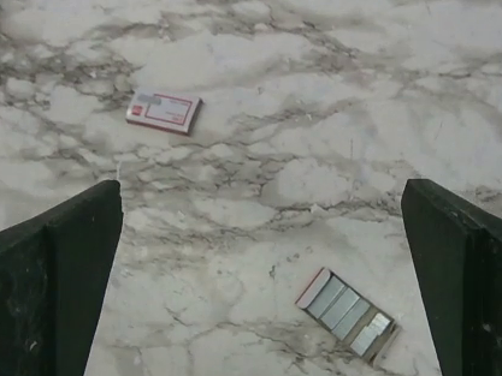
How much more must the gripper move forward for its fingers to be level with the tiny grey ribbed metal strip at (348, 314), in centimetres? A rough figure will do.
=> 5 cm
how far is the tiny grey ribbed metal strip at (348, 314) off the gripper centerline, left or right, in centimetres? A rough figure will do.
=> right by 6 cm
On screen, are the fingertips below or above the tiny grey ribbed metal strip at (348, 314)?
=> above
